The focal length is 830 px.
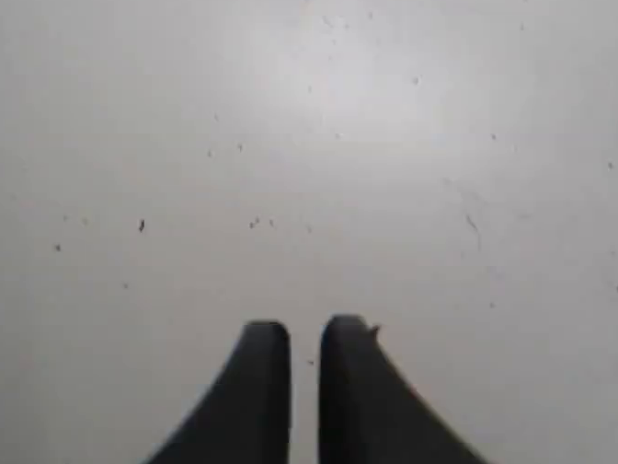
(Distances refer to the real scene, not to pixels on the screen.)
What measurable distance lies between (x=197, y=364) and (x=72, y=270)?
5.3cm

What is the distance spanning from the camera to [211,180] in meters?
0.29

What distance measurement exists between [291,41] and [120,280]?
0.354 ft

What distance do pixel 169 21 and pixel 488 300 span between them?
0.15 m

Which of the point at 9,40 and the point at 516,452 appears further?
the point at 9,40

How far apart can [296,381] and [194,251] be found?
6.49 inches

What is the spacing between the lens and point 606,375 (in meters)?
0.27

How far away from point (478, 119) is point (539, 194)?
0.113 ft

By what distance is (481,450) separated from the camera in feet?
0.85

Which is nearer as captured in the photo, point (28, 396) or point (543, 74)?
point (28, 396)

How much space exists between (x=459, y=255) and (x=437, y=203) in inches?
0.77

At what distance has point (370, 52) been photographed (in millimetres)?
305

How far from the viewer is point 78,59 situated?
0.30 m

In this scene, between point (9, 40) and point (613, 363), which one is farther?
point (9, 40)

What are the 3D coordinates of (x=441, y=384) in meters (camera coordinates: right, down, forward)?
(0.042, 0.048, 0.267)

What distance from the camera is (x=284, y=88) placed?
0.30 meters

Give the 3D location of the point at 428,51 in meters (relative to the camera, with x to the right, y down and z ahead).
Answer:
(0.044, -0.067, 0.306)

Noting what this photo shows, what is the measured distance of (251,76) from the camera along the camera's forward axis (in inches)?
11.84

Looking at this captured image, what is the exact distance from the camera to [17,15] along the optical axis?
0.31m

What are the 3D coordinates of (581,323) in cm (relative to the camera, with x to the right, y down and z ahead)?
(8.8, 2.9, 27.4)

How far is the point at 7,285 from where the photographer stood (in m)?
0.27
